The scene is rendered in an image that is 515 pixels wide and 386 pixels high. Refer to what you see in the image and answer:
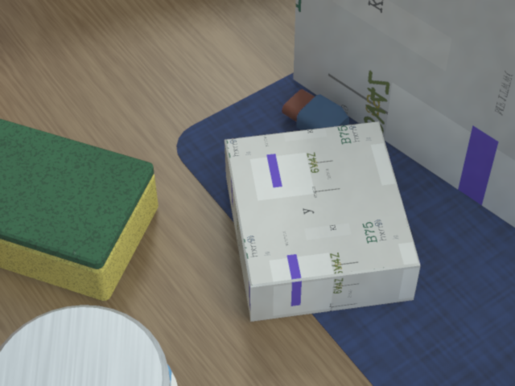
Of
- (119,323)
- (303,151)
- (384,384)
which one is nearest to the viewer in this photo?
(119,323)

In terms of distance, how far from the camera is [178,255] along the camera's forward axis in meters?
0.482

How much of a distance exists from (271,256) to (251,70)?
135 millimetres

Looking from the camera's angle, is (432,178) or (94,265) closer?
(94,265)

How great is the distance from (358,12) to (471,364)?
0.512ft

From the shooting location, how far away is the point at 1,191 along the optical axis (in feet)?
1.524

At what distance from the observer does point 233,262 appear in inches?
18.88

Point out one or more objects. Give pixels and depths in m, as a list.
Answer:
- plug (314,112): 0.516 m

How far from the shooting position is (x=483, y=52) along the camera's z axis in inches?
17.10

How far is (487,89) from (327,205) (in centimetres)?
8.1

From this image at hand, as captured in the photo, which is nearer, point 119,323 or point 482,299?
point 119,323

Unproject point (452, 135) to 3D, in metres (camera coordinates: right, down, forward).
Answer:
(0.085, -0.025, 0.480)

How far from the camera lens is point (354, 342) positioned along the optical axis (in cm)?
45.4

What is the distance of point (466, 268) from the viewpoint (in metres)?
0.476

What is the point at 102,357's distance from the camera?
336 mm

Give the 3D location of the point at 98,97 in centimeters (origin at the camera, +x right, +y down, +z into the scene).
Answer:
(-7.8, -4.7, 53.9)

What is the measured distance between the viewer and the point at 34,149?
47.8 cm

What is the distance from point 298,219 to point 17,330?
0.495 feet
